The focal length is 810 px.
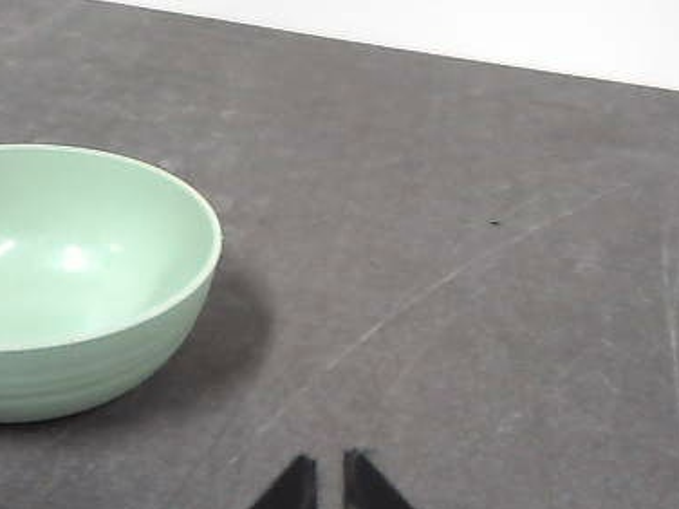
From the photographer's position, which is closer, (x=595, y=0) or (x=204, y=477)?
(x=204, y=477)

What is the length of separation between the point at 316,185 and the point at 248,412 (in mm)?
194

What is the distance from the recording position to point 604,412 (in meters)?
0.33

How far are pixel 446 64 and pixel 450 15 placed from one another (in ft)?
0.13

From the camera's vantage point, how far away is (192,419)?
0.971ft

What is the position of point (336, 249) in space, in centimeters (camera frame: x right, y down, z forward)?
(-0.1, -0.2, 41.1)

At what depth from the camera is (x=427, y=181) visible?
49.3 cm

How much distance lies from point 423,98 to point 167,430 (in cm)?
39.0

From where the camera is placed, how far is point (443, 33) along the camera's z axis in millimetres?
697

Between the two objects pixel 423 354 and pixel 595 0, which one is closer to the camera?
pixel 423 354

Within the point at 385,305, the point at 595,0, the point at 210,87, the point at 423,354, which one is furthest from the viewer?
the point at 595,0

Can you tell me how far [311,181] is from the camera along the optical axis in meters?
0.47

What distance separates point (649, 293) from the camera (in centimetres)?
41.5

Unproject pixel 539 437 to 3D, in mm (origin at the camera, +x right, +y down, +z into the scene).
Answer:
(76, 70, 312)

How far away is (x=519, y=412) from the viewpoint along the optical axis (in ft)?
1.06

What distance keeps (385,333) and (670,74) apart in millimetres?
466

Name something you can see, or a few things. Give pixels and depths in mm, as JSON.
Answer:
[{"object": "bowl", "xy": [8, 278], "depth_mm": 344}]

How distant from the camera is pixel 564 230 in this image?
1.513 ft
